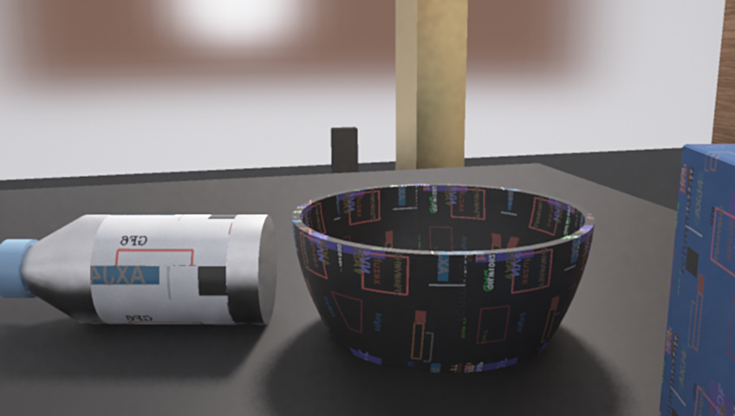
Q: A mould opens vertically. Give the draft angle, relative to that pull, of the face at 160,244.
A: 43 degrees
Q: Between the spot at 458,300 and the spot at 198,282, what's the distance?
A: 0.13 m
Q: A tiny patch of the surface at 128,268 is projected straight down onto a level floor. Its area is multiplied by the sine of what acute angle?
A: 18 degrees
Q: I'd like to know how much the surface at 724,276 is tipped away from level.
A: 90 degrees
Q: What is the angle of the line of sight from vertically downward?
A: 77 degrees
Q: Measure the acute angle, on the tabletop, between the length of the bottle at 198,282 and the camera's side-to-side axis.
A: 2 degrees
